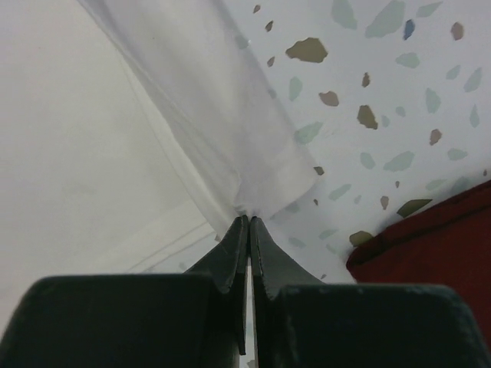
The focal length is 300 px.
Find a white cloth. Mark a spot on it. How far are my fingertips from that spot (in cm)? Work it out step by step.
Where the fingertips would meet: at (248, 225), depth ≈ 14.9 cm
White cloth: at (248, 168), depth ≈ 19.4 cm
Ahead = object depth - fingertip depth = 19.4 - 14.9 = 4.5 cm
Right of the fingertips ≈ -0.1 cm
Down from the fingertips ≈ -3.1 cm
Total distance = sqrt(ahead^2 + right^2 + down^2) = sqrt(4.5^2 + (-0.1)^2 + (-3.1)^2) = 5.5 cm
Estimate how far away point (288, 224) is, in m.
0.221
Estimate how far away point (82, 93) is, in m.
0.181
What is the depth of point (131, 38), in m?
0.172
